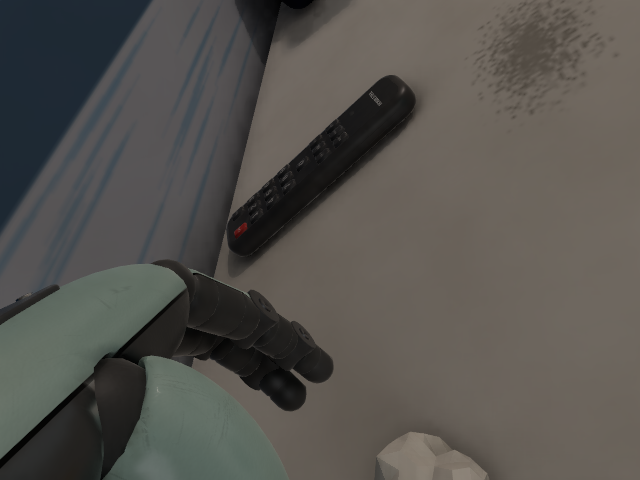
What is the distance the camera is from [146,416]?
0.231 ft

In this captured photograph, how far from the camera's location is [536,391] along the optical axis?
0.591ft

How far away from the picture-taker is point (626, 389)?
0.530ft

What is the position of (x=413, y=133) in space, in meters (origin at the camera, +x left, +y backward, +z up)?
(-0.060, -0.322, 0.069)

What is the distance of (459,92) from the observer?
0.313 meters

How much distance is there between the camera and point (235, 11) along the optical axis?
25.51 inches

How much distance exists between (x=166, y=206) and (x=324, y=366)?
0.284m

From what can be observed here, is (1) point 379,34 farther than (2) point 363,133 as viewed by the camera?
Yes

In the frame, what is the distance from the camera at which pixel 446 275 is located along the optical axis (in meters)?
0.238

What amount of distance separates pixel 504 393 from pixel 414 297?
0.068 metres

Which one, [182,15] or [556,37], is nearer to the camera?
[556,37]

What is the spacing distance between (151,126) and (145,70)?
0.064 meters

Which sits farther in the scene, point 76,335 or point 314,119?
point 314,119

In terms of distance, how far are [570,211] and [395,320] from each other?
92 mm

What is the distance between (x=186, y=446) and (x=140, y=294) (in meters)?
0.033

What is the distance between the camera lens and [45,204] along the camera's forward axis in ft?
1.076

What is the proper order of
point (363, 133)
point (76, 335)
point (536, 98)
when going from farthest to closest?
point (363, 133)
point (536, 98)
point (76, 335)

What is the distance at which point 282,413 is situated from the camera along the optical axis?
26.0 cm

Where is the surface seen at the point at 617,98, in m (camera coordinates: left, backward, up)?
(-0.137, -0.229, 0.065)

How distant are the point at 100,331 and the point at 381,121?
11.04 inches

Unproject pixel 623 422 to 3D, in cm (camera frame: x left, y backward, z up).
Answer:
(-9.6, -15.7, -5.8)

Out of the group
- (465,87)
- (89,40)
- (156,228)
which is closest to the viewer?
(465,87)

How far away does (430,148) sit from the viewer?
301 mm
